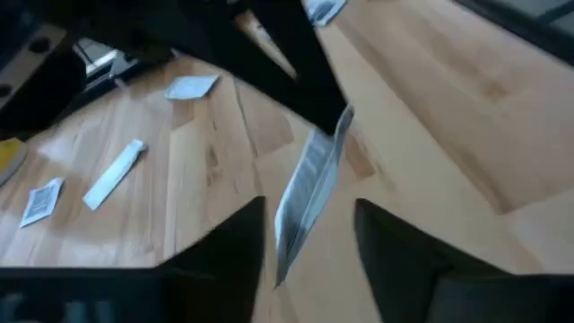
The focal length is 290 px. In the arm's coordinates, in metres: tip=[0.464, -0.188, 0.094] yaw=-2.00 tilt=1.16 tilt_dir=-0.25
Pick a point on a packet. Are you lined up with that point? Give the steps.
Packet: pixel (310, 194)
Going straight down, the gripper lands at: (360, 288)
Gap right in the image ≈ 0.005 m, after correcting for the viewing angle (in raw pixels, the point is left of the landing spot)
Gap up in the image ≈ -0.009 m, after correcting for the viewing angle (in raw pixels, the point is above the landing spot)
Image right, in the arm's axes = (cos(yaw), sin(yaw)) = (cos(-2.00), sin(-2.00)) = (-0.416, -0.909)
Image up, in the arm's axes = (-sin(yaw), cos(yaw)) = (0.909, -0.416)
Move = gap right × image right + gap up × image up = 0.005 × (-0.416, -0.909) + (-0.009) × (0.909, -0.416) = (-0.010, -0.001) m
Goal = tip + move = (0.464, -0.188) + (-0.010, -0.001) = (0.454, -0.189) m
Distance to move = √((-0.010)² + (-0.001)²) = 0.010 m
Lined up (within 0.02 m)? 0.010 < 0.02, so yes
